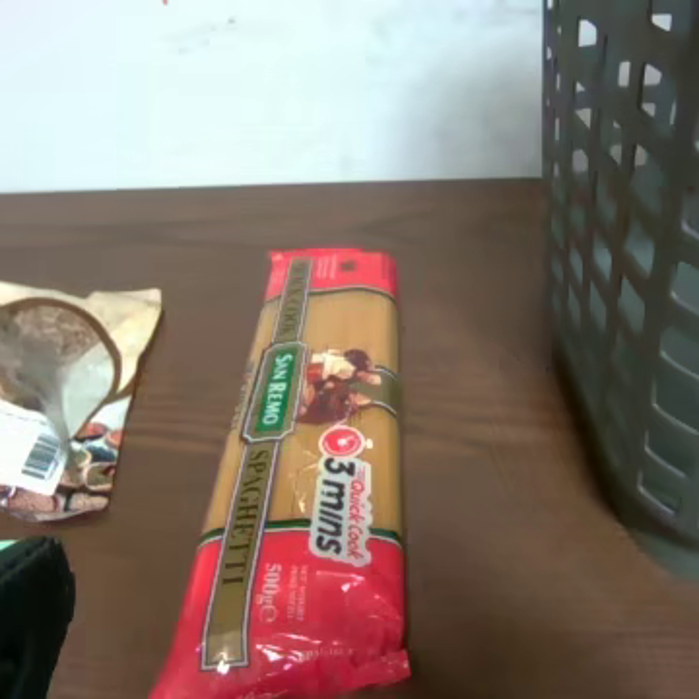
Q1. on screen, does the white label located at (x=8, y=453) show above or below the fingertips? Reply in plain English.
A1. In the photo, the white label located at (x=8, y=453) is above the fingertips.

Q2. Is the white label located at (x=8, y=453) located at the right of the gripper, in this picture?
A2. no

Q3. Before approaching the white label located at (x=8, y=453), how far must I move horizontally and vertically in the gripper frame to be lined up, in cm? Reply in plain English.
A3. The alignment correction needed for the white label located at (x=8, y=453) in the end effector's frame is 17.6 cm left and 10.7 cm down.

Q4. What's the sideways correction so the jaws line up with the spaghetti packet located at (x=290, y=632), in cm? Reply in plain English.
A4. The side offset from the fingertips to the spaghetti packet located at (x=290, y=632) works out to 2.8 cm left.

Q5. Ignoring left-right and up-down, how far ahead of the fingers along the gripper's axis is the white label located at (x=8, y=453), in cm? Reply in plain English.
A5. In the gripper's forward direction, the gap from the tips to the white label located at (x=8, y=453) measures 18.1 cm.

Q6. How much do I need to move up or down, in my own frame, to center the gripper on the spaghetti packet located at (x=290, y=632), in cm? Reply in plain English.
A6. In the gripper's frame, the spaghetti packet located at (x=290, y=632) sits relative to its pointing line, up or down, at 11.5 cm down.

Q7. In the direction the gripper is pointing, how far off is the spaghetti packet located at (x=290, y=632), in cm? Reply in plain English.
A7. To be level with the spaghetti packet located at (x=290, y=632), the gripper must still advance 8.5 cm.

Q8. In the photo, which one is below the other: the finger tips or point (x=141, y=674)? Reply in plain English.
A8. Point (x=141, y=674) appears below the finger tips in the photo.

